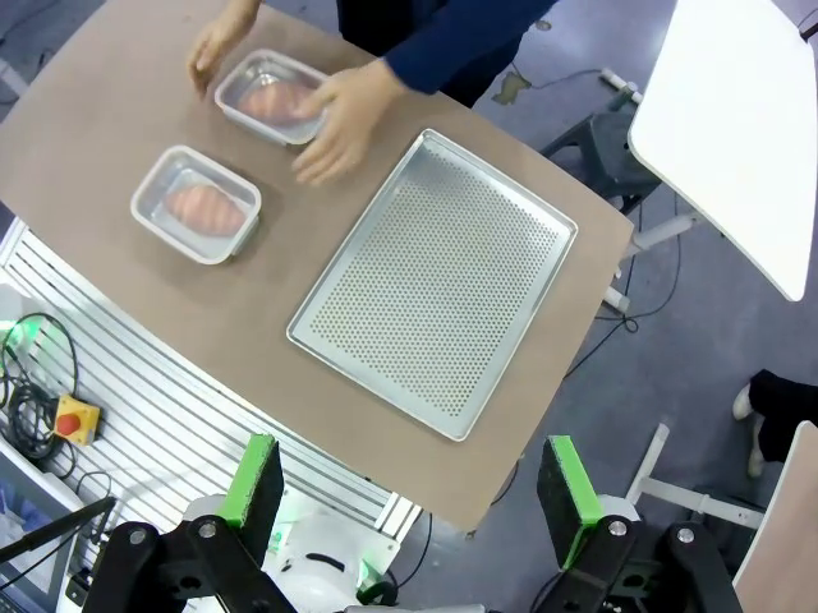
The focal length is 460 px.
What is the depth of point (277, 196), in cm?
68.4
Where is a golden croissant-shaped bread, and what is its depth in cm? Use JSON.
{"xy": [206, 210], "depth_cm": 62.6}
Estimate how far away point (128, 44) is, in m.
0.68
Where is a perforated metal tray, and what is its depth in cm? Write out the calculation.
Pixel: (422, 307)
Endpoints: (352, 229), (523, 335)
Apparent span = sqrt((523 - 352)**2 + (335 - 229)**2) = 201 px
Real span ~ 30.8 cm
Distance from the camera = focal length * real span / apparent span = 460 * 30.8 / 201 = 70.5 cm
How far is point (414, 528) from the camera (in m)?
1.51
